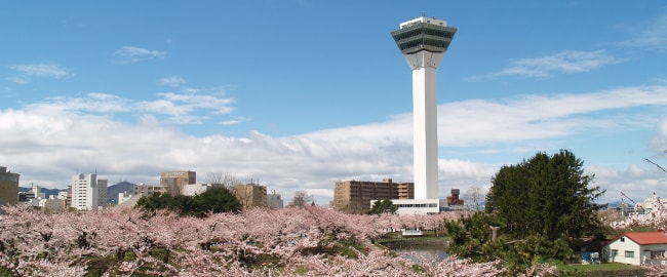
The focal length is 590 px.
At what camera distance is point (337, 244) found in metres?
37.9

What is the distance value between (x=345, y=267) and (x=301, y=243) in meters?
6.78

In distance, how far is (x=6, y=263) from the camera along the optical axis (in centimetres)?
1653

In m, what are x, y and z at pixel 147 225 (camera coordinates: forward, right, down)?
(29.45, -9.31, 4.33)

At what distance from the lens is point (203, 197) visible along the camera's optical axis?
55.1 meters

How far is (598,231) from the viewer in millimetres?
43750

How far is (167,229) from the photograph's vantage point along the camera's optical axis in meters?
29.0

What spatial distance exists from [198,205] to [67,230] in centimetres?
2465

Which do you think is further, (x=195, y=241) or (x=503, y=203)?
(x=503, y=203)

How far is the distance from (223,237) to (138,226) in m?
5.21

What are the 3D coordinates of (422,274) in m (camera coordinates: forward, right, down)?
(10.99, 1.66, 2.54)

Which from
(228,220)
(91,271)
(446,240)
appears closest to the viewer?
(91,271)

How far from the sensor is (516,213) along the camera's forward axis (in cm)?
4516

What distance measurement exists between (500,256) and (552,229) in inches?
1046

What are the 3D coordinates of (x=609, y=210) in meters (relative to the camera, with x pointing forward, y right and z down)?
(79.69, 37.25, 9.78)

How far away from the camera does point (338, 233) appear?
143 ft

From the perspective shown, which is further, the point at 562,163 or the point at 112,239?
the point at 562,163

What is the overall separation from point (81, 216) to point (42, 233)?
5132mm

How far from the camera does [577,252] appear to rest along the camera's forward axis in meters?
43.2

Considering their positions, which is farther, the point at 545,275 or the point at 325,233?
the point at 325,233

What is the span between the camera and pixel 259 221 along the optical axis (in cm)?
3844

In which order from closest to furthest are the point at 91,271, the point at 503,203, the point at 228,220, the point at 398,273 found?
the point at 398,273 → the point at 91,271 → the point at 228,220 → the point at 503,203

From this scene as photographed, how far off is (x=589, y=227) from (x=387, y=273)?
3745 centimetres
